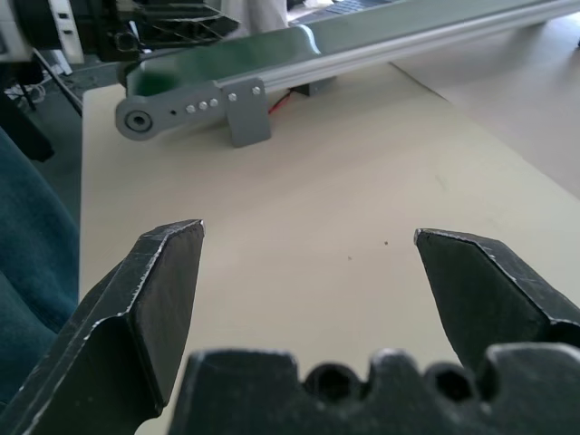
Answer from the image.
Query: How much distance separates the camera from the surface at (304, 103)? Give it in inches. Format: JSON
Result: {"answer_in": 17}
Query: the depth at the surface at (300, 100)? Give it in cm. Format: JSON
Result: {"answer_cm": 43}
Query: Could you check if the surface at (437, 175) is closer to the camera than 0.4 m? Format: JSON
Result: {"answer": true}
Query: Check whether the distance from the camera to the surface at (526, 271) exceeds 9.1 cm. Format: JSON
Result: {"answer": false}
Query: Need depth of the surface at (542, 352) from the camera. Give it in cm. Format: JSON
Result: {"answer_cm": 5}
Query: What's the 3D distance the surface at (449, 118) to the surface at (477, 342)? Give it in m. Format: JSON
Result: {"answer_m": 0.36}
